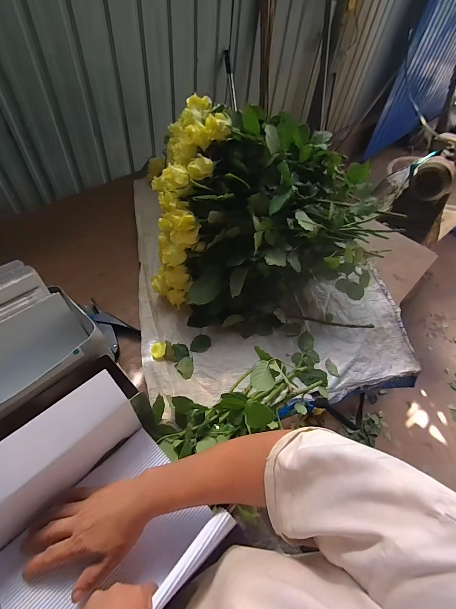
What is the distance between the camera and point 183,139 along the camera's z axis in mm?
560

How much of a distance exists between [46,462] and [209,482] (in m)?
0.183

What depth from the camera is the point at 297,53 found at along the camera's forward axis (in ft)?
5.040

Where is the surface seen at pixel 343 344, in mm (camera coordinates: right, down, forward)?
(253, 87, 639)

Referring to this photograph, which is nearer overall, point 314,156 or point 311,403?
point 311,403

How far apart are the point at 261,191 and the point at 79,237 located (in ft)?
1.560

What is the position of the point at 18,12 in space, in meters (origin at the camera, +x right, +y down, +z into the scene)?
(-0.510, -0.712, 0.710)

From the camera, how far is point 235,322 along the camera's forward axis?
625 mm

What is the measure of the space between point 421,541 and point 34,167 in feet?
4.014

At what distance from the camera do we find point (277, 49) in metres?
1.426

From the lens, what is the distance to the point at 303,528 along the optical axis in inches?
9.94

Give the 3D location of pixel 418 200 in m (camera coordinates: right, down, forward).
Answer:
(0.910, -0.497, 1.394)

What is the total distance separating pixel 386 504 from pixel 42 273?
71.4 centimetres

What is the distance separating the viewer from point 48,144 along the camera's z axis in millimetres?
945

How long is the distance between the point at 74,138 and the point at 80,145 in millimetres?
32

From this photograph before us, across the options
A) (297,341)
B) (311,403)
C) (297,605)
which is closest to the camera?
(297,605)

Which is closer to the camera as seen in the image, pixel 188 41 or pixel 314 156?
pixel 314 156

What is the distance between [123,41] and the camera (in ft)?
3.036

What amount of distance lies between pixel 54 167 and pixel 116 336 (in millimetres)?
752

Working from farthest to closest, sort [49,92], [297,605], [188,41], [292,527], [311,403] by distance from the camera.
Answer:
[188,41]
[49,92]
[311,403]
[292,527]
[297,605]

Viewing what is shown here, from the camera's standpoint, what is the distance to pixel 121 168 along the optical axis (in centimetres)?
118.2

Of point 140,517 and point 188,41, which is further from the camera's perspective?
point 188,41

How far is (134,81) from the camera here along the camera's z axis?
1.023 m
